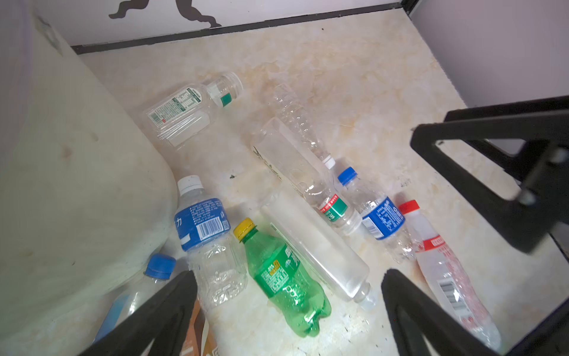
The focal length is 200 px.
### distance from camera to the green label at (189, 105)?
~29.9 cm

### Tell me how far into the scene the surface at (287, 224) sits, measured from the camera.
~27.9 cm

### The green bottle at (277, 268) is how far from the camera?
~25.2 cm

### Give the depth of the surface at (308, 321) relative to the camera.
~24.5 cm

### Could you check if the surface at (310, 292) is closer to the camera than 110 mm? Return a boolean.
false

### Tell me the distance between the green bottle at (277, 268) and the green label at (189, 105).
~25.2 cm

